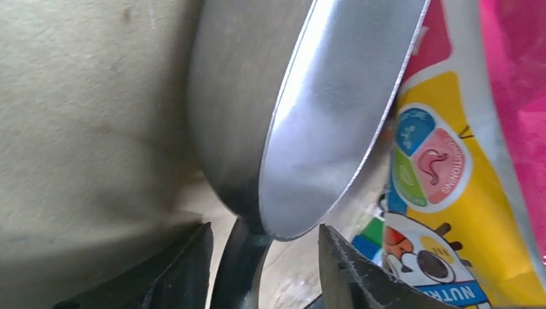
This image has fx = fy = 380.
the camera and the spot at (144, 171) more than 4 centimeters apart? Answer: yes
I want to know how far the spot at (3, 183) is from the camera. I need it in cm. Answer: 7.6
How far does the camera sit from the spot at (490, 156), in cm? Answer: 17.6
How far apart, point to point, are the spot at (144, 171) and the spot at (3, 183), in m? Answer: 0.036
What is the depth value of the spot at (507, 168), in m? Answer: 0.172
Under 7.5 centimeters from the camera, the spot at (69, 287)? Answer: no
